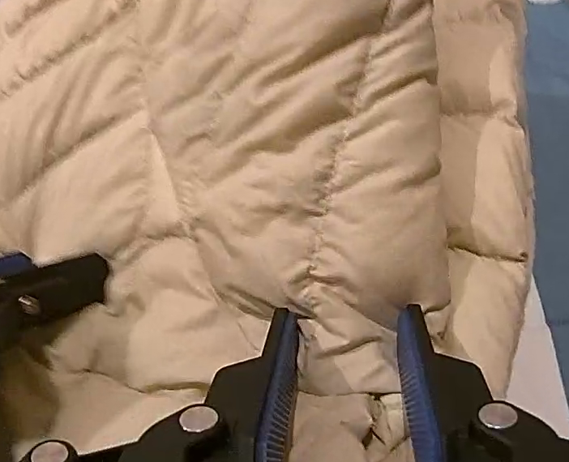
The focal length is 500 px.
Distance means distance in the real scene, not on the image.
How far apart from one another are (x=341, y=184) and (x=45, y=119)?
0.447 ft

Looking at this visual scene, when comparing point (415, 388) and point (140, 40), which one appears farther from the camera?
point (140, 40)

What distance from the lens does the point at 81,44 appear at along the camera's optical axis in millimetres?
181

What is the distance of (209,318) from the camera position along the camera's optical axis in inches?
5.25

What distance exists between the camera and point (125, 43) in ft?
0.560

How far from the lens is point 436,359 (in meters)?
0.092

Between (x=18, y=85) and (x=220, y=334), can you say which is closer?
(x=220, y=334)

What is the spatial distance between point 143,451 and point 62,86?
16.0cm

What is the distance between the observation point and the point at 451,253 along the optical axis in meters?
0.132

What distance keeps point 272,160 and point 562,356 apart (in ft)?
0.459

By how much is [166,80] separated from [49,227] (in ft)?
0.249

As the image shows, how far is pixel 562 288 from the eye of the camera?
0.617 ft

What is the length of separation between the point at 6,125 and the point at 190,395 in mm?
159

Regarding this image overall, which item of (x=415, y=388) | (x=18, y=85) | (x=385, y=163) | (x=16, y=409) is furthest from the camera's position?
(x=18, y=85)

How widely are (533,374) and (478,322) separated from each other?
7.6 cm

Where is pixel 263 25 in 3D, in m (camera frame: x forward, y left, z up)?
(0.129, 0.007, 0.056)

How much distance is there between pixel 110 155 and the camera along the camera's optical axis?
16.6 centimetres

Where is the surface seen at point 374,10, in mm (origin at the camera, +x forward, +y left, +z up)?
(120, -22, 58)

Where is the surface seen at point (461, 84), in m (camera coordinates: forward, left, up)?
(0.139, -0.053, 0.044)

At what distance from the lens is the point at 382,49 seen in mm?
121

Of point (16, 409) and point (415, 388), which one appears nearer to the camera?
point (415, 388)

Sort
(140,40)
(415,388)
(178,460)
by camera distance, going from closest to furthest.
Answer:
(178,460), (415,388), (140,40)

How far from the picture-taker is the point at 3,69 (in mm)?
216
